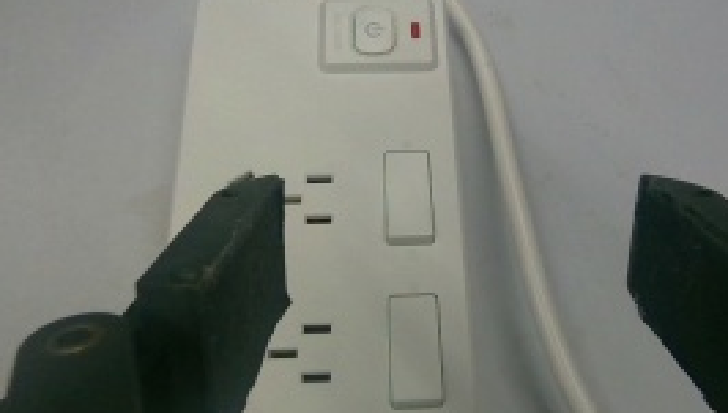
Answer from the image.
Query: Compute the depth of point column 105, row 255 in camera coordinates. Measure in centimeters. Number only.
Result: 20.0
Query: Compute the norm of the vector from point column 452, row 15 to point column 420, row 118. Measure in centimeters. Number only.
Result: 6.1
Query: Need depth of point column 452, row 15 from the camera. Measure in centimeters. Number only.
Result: 22.2
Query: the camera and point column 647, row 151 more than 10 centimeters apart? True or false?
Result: True.
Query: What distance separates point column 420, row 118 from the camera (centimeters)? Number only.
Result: 18.4
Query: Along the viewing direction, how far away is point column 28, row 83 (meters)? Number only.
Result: 0.223
